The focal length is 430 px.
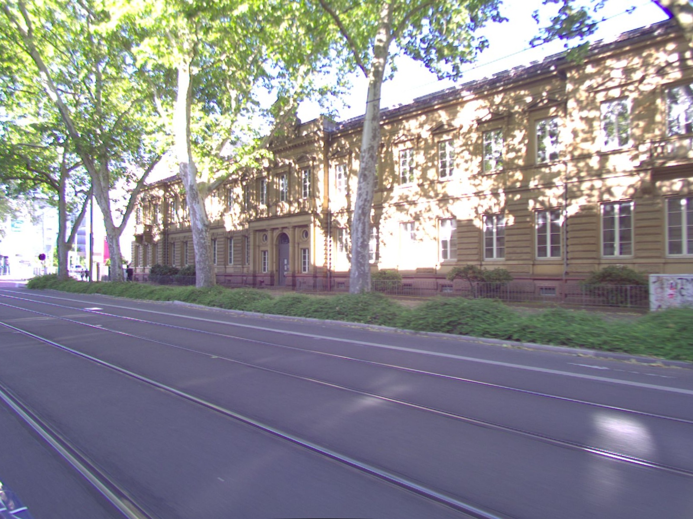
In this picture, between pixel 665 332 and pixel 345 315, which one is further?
pixel 345 315

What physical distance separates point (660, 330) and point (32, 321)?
1519 cm

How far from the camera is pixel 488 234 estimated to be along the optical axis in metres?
24.2

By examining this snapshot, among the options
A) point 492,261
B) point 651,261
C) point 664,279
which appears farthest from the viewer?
point 492,261

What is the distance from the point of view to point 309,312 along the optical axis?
13.5 m

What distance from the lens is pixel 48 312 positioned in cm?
1537

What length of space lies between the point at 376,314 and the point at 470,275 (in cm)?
886

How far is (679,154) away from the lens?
16.2 meters

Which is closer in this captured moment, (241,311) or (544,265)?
(241,311)

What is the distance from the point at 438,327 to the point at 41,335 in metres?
9.20

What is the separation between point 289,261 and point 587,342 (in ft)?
78.4

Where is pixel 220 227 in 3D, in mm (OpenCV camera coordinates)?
(-10928, -2690, 36869)

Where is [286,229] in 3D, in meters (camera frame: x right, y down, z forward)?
(-4.33, -2.05, 30.71)

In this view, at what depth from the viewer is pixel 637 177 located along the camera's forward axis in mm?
17600

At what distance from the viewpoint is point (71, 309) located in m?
16.9

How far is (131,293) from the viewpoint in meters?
22.4

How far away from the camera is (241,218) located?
116 ft

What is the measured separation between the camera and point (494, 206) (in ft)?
70.9

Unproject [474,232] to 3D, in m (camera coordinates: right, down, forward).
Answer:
(6.46, -1.32, 22.29)

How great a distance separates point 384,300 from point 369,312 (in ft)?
5.09

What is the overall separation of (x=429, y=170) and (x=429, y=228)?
10.4ft

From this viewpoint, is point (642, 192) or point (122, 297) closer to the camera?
point (642, 192)

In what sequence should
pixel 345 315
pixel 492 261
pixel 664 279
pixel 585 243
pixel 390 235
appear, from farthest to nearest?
pixel 390 235
pixel 492 261
pixel 585 243
pixel 664 279
pixel 345 315
